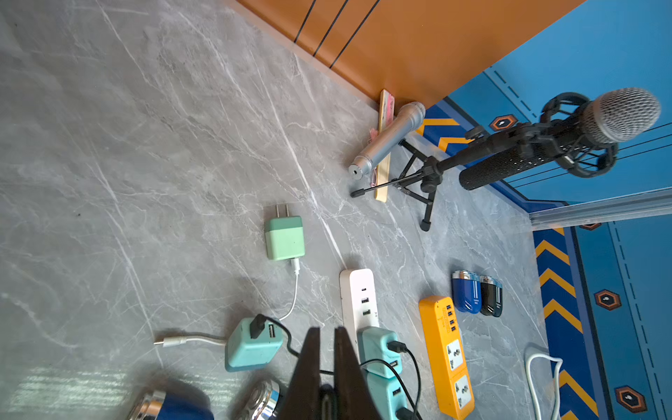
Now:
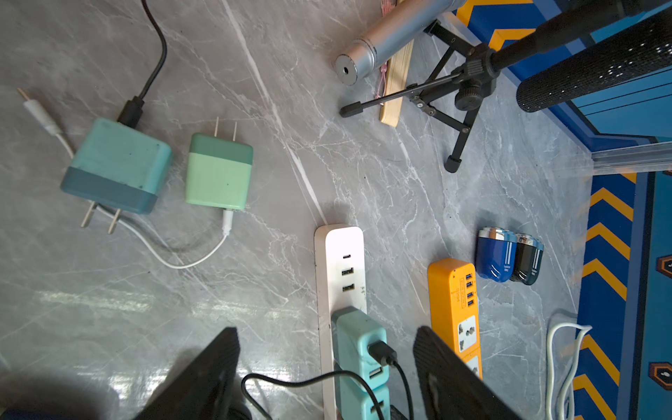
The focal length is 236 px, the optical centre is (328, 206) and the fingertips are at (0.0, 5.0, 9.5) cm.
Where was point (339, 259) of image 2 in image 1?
[359, 291]
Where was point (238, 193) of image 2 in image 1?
[300, 247]
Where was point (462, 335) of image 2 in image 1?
[451, 355]
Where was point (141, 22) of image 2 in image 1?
[245, 152]
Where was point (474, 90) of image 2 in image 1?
[430, 182]
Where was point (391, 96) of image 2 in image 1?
[381, 185]
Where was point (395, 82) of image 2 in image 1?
[382, 174]
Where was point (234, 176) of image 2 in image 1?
[297, 237]
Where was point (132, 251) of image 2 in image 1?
[233, 286]
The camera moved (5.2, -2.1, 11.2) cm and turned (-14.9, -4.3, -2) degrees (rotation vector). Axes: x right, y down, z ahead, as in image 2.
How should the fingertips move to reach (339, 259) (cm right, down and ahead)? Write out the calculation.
Same point in image 1: (359, 291)
Lens distortion: small
Corrected for the turn = (359, 291) rotated by (14.9, 4.3, 2) degrees = (373, 228)
Disparity in x = 373 - 339 = 34 px
Pixels from centre = 373 - 328 = 45 px
Depth = (focal length * move right - pixels from centre * move ahead) / disparity = (236 * 5.2 - 45 * 11.2) / 34 = (1227.2 - 504) / 34 = 723.2 / 34 = 21.3 cm
Right of the camera: about 1.0 cm
Down from the camera: about 4.5 cm
From the fingertips = (right, down, depth) - fingertips = (1.0, 4.5, 21.3) - (0.0, 5.0, 9.5) = (1.0, -0.5, 11.8) cm
Between the fingers? no
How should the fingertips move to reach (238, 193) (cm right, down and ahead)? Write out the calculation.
Same point in image 1: (300, 247)
Lens distortion: small
Corrected for the turn = (300, 247) rotated by (14.9, 4.3, 2) degrees = (318, 184)
Disparity in x = 318 - 238 = 80 px
Pixels from centre = 318 - 328 = -10 px
Depth = (focal length * move right - pixels from centre * move ahead) / disparity = (236 * 5.2 - (-10) * 11.2) / 80 = (1227.2 - (-112)) / 80 = 1339.2 / 80 = 16.7 cm
Right of the camera = (x - centre x) * depth / focal length = (238 - 328) * 16.7 / 236 = -6.4 cm
Down from the camera = (y - centre y) * depth / focal length = (193 - 206) * 16.7 / 236 = -0.9 cm
From the fingertips = (right, down, depth) - fingertips = (-6.4, -0.9, 16.7) - (0.0, 5.0, 9.5) = (-6.4, -5.9, 7.2) cm
Between the fingers? no
